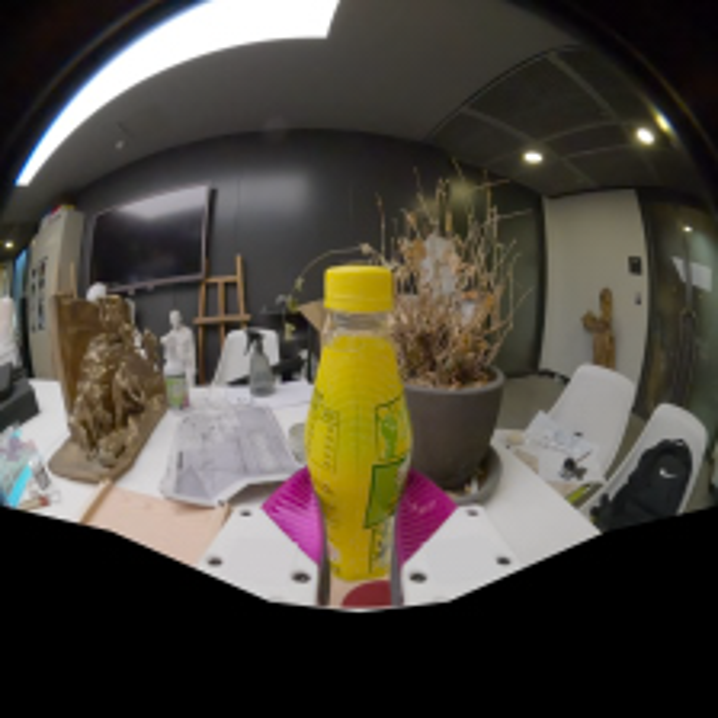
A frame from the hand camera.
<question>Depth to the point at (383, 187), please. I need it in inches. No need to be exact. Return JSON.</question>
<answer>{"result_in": 91}</answer>
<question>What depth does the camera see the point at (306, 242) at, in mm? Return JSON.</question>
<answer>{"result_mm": 2268}</answer>
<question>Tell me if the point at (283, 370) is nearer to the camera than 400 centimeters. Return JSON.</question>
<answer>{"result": true}</answer>
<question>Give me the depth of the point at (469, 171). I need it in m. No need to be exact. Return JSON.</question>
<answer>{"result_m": 2.56}</answer>
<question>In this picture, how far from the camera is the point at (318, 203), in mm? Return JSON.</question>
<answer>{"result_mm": 2213}</answer>
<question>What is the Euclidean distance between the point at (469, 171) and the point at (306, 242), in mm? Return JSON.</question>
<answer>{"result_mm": 2143}</answer>
